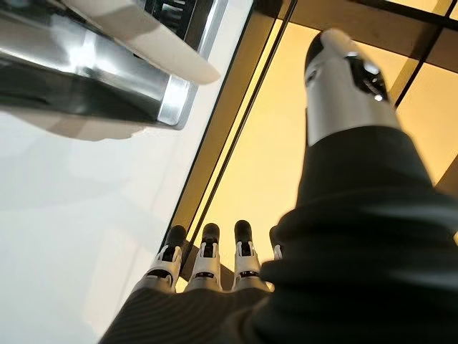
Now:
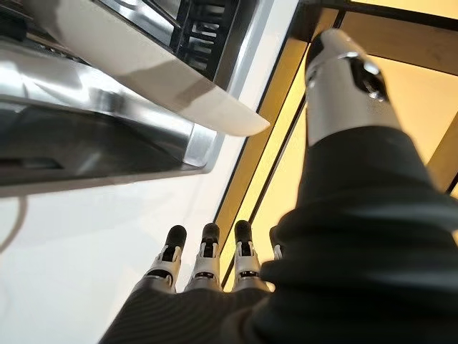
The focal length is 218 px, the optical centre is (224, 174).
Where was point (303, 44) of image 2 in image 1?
[269, 19]
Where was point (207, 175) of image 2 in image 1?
[181, 135]
